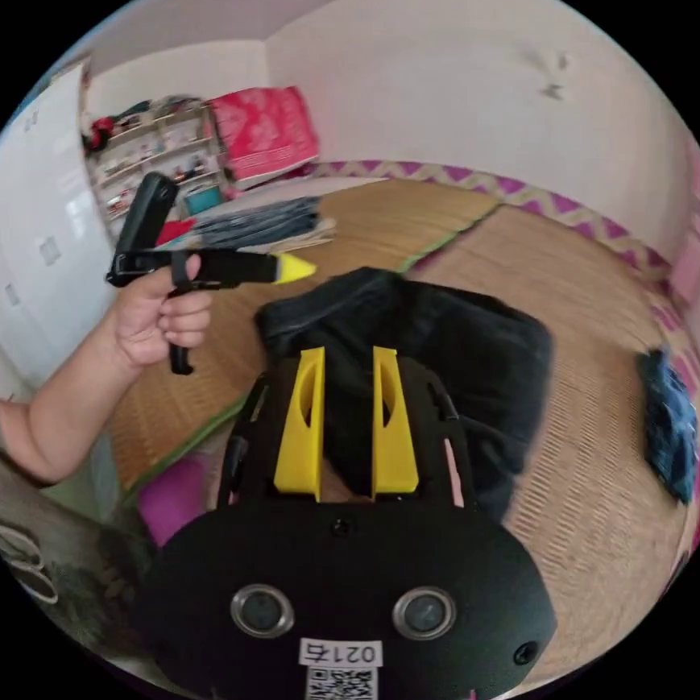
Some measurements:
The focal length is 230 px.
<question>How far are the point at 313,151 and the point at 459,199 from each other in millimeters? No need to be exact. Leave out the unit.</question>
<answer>1989</answer>
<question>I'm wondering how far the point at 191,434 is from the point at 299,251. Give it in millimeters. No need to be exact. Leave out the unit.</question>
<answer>595</answer>
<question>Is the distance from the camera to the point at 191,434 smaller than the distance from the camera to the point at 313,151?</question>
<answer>yes</answer>
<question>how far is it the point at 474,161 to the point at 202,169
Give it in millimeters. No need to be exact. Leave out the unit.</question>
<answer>2680</answer>
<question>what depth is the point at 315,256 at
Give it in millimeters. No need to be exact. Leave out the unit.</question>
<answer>645</answer>
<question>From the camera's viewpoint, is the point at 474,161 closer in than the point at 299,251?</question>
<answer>no</answer>
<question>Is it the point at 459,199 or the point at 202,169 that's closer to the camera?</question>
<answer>point at 459,199</answer>
